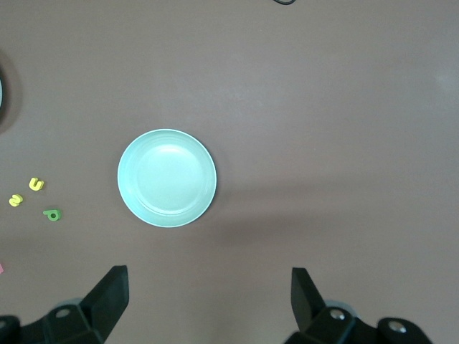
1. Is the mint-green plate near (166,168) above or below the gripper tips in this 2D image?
In the 2D image, the mint-green plate near (166,168) is above the gripper tips.
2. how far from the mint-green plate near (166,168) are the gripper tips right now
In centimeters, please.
My estimate: 42.9 cm.
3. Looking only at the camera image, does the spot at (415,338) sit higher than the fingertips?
No.
